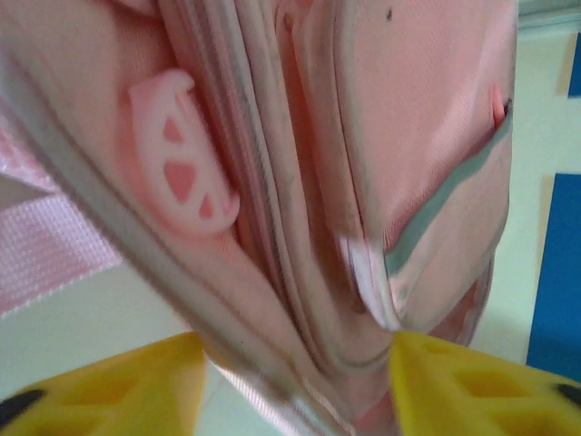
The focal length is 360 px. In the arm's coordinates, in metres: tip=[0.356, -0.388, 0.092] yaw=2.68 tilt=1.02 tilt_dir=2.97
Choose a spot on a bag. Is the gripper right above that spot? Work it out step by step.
Bag: at (176, 141)
Spot straight below the gripper: (140, 294)
Offset right in the image ≈ -0.027 m, after correcting for the viewing angle (in raw pixels, the point is right of the landing spot)
Offset up in the image ≈ 0.054 m
Image right, in the arm's axes = (cos(yaw), sin(yaw)) = (cos(2.68), sin(2.68)) = (-0.895, 0.445)
Image up, in the arm's axes = (-sin(yaw), cos(yaw)) = (-0.445, -0.895)
Move = offset right × image right + offset up × image up = -0.027 × (-0.895, 0.445) + 0.054 × (-0.445, -0.895) = (0.000, -0.060) m
Goal = tip + move = (0.356, -0.388) + (0.000, -0.060) = (0.356, -0.448) m
Length of the move = √(0.000² + (-0.060)²) = 0.060 m
Lined up (within 0.02 m)? 0.060 ≥ 0.02, so no
